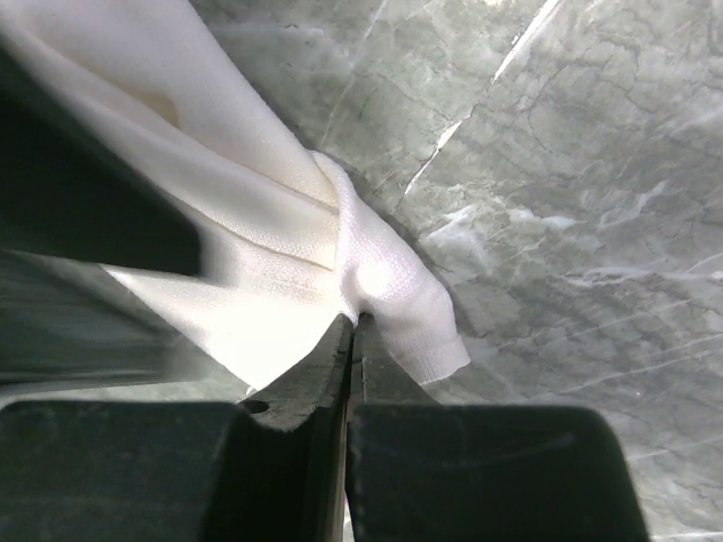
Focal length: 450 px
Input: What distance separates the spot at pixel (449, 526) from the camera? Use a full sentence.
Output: From the lens, the spot at pixel (449, 526) is about 2.8cm away.
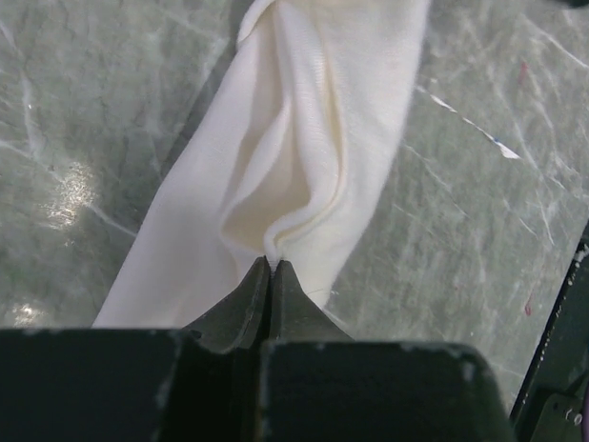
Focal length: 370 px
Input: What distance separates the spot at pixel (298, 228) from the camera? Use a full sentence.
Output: From the lens, the spot at pixel (298, 228) is about 15.5cm away.
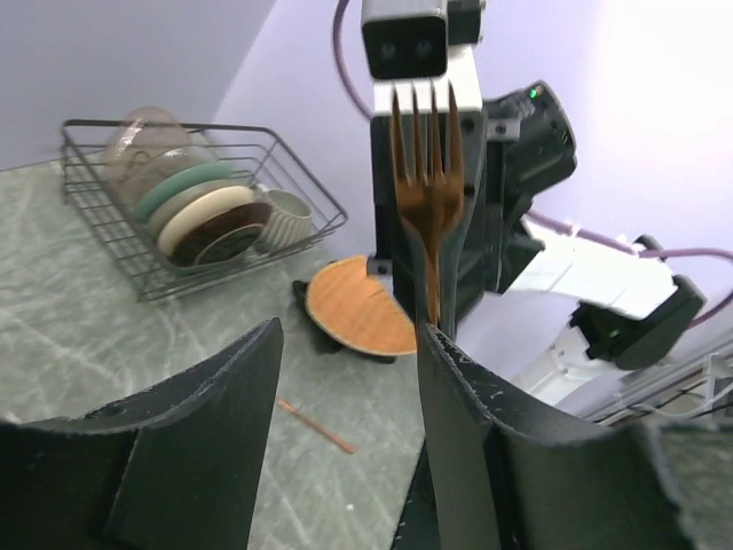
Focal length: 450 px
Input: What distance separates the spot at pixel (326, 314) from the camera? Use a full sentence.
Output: From the lens, the spot at pixel (326, 314) is about 73.6cm away.
